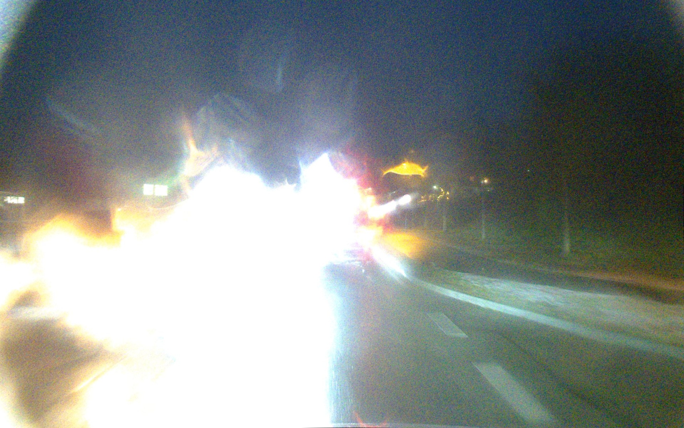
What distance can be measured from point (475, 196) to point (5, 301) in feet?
86.3

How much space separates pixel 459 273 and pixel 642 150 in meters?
18.0

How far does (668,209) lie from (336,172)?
46.0 ft

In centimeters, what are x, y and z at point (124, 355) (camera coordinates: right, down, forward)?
(-244, 151, 631)

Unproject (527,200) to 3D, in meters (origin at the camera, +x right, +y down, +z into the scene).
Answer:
(10.54, -0.54, 33.78)

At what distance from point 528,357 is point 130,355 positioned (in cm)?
441

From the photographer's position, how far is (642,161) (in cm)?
2618

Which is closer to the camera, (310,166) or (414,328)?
(414,328)

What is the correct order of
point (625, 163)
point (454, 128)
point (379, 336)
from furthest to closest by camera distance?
point (454, 128) > point (625, 163) > point (379, 336)

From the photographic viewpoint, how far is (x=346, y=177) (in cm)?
1293

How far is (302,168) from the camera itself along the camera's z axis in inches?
508

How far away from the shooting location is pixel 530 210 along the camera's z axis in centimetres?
3225

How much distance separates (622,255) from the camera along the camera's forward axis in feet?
62.2

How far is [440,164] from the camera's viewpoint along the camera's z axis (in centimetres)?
4256

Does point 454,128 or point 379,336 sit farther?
point 454,128

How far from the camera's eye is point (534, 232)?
93.0 ft

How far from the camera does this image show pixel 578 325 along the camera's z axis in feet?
25.2

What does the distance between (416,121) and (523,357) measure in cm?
3900

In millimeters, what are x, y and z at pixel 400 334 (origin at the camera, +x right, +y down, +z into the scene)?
(678, 1510, 7348)

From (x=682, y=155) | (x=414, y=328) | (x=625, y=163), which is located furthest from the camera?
(x=625, y=163)

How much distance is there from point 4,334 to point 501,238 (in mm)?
26998

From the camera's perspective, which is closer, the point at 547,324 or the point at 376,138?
the point at 547,324

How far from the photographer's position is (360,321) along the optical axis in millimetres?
8178
